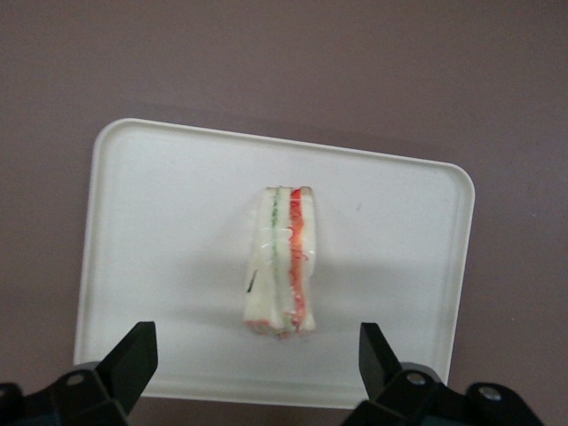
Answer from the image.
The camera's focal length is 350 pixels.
distance from camera to pixel column 175, row 242 (millimeters)? Roughly is fine.
=> about 335 millimetres
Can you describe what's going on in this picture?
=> A pale rectangular tray with rounded corners sits on a plain brownish surface, with a single sandwich-like item near its middle. The item is mostly white with a green stripe and a red-orange stripe running along it. Two black gripper fingers reach in from the bottom of the view.
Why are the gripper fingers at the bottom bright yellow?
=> They aren't yellow; the gripper fingers are black.
From where this photo was taken, how far away is pixel column 493, row 116 (millimeters)? Roughly is fine.
=> about 359 millimetres
Compute the depth of the tray @ column 160, row 231 in camera coordinates. (Unit: millimeters) Roughly is fine.
=> about 333 millimetres
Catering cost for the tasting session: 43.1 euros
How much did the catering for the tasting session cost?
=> The catering cost 43.1 euros.
Please report the distance between the lens and the sandwich @ column 282, row 263. (Unit: millimeters) Roughly is fine.
=> about 300 millimetres
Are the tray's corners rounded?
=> Yes, they are rounded.
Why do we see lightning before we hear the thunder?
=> Light travels much faster than sound, so the flash reaches us first.
